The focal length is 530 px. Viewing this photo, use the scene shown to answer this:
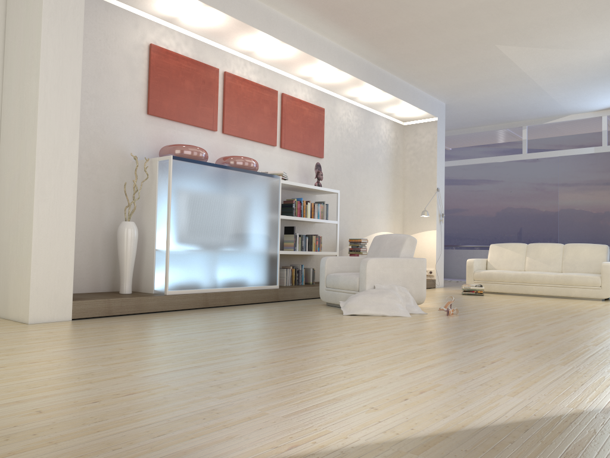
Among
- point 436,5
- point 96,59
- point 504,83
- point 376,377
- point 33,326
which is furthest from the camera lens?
point 504,83

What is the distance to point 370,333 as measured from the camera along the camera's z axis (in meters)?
4.11

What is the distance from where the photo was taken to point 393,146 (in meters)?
10.2

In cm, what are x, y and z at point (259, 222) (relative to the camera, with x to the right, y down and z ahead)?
(-54, -8, 627)

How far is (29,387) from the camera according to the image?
2300 millimetres

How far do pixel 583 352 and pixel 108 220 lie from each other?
4461 mm

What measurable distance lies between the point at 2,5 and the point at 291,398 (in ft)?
14.9

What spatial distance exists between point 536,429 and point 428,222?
837 cm

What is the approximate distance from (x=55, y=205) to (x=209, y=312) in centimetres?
176

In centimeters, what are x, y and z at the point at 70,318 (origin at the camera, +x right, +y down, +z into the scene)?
(-197, 75, 444)

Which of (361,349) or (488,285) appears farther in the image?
(488,285)

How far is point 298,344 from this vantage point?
139 inches

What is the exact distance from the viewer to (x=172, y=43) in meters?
6.15

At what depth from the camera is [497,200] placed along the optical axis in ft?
54.0

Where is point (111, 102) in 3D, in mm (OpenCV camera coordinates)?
(-2031, -1326, 5535)

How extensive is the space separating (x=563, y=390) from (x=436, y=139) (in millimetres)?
8094

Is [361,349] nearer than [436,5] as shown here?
Yes

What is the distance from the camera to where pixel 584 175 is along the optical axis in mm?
10769

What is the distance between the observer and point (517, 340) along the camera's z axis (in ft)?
12.8

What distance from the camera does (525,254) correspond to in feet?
29.5

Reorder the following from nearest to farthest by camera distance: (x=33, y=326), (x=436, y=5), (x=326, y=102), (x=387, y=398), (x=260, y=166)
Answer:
(x=387, y=398) → (x=33, y=326) → (x=436, y=5) → (x=260, y=166) → (x=326, y=102)

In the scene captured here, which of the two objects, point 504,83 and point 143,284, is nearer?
point 143,284

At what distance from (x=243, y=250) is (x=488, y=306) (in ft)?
10.1
